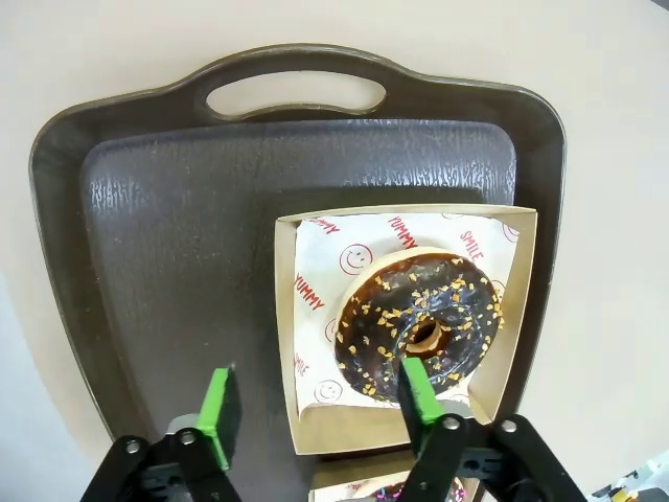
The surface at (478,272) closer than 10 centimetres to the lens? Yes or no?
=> No.
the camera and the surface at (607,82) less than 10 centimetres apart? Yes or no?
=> No.
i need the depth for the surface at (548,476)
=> Around 7.7 centimetres.
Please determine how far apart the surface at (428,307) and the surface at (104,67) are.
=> Around 21.5 centimetres.
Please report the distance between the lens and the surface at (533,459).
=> Around 8.6 centimetres.
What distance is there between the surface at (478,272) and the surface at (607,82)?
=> Around 17.7 centimetres.
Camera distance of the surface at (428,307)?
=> Around 18.2 centimetres.
